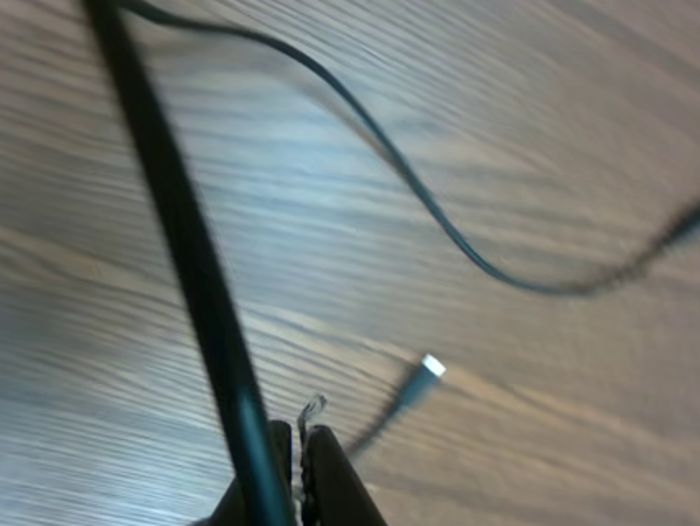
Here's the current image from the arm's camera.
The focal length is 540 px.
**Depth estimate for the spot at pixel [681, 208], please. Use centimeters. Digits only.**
34.5

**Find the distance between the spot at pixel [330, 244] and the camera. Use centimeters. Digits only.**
27.8

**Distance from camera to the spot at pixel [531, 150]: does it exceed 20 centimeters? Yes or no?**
yes

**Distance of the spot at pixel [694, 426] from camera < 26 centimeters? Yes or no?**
no

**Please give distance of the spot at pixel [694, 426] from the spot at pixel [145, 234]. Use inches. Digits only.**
15.0

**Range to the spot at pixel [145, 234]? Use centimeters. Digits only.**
24.7

